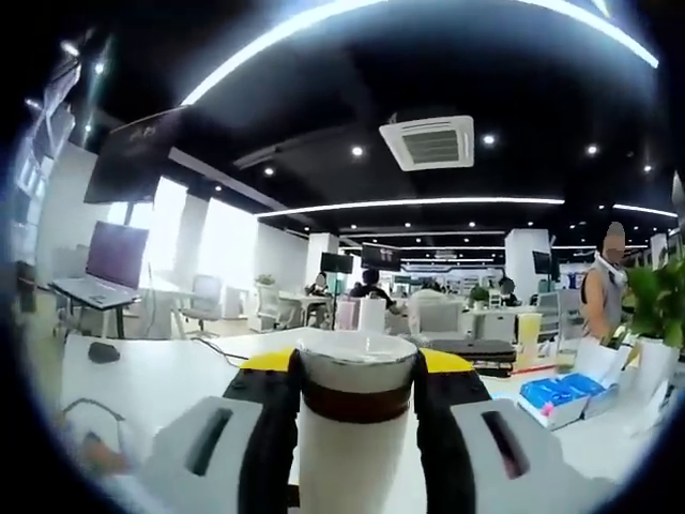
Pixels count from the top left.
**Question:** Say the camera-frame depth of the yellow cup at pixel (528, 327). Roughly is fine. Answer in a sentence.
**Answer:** From the lens, the yellow cup at pixel (528, 327) is about 52 centimetres away.

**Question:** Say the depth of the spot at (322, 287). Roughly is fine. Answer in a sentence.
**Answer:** From the lens, the spot at (322, 287) is about 426 centimetres away.

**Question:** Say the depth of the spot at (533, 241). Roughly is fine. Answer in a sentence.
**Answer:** From the lens, the spot at (533, 241) is about 396 centimetres away.

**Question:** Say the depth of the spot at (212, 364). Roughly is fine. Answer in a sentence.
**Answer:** From the lens, the spot at (212, 364) is about 45 centimetres away.

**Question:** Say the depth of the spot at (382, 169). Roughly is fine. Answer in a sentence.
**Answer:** From the lens, the spot at (382, 169) is about 341 centimetres away.

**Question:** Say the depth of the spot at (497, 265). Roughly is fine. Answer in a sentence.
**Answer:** From the lens, the spot at (497, 265) is about 457 centimetres away.

